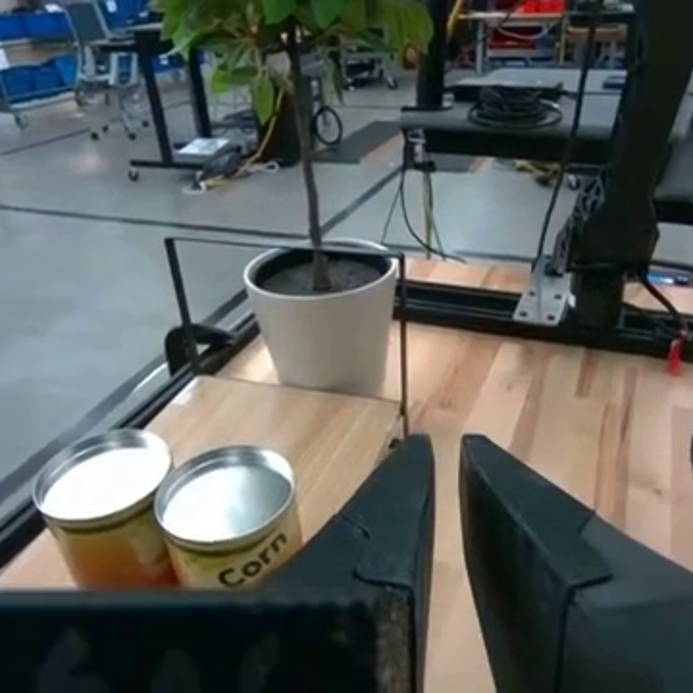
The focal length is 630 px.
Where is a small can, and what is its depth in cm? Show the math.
Position in the image: (95, 491)
Opposite edges: (42, 513), (153, 508)
Span in pixels = √((153 - 42)² + (513 - 508)²) = 111 px
Real span ≈ 5.1 cm
Depth = focal length · real span / span in pixels = 630 · 5.1 / 111 = 28.9 cm
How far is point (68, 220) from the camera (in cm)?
389.7
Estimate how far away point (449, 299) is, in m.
0.768
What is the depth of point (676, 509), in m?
0.478
